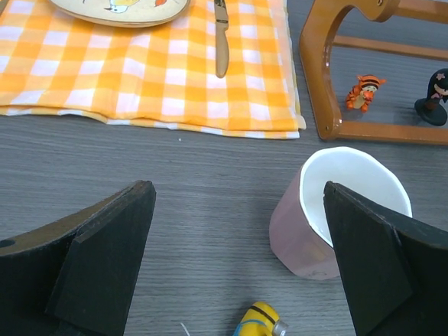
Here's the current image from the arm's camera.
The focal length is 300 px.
- Are the gripper fingertips closer than 10 centimeters to the yellow toy at (261, 321)? Yes or no?
- no
- Quick one: lateral offset from the jaws to the mug at (300, 236)?
- right: 4.0 centimeters
- Estimate depth: the mug at (300, 236).
- 20.1 centimeters
